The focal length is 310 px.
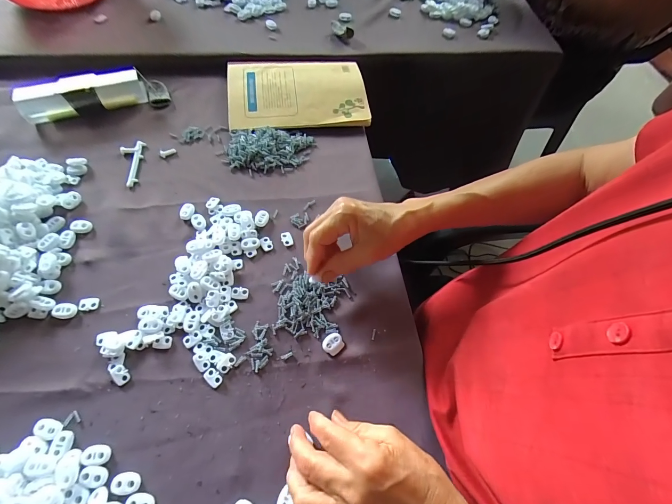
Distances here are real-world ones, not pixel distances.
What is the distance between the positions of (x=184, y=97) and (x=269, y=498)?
1.737 ft

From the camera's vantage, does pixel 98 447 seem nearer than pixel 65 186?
Yes

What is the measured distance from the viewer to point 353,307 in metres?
0.35

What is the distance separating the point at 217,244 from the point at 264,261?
0.06 m

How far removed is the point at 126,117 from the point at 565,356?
0.59 metres

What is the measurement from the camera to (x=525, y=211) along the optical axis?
342mm

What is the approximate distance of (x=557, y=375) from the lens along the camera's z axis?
0.21 metres

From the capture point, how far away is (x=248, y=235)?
377mm

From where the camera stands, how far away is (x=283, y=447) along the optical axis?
28.6 cm

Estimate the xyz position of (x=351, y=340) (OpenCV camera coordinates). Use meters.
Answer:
(0.016, 0.094, 0.333)

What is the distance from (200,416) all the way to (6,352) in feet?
0.68

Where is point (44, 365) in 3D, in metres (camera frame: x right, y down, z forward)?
(-0.284, 0.111, 0.305)

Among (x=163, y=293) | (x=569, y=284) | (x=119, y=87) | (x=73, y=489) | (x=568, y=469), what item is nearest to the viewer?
(x=568, y=469)

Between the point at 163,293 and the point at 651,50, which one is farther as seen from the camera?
the point at 651,50

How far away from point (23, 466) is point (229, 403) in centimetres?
16.8

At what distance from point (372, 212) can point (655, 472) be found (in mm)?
234

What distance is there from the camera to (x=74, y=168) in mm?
406

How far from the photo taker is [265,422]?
0.29 metres

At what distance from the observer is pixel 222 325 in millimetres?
329

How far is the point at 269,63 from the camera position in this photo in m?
0.51

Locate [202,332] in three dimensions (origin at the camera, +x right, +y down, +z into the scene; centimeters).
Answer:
(-13.9, 8.4, 32.6)

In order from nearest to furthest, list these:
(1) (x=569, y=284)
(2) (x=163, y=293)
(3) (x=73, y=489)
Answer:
(1) (x=569, y=284) → (3) (x=73, y=489) → (2) (x=163, y=293)
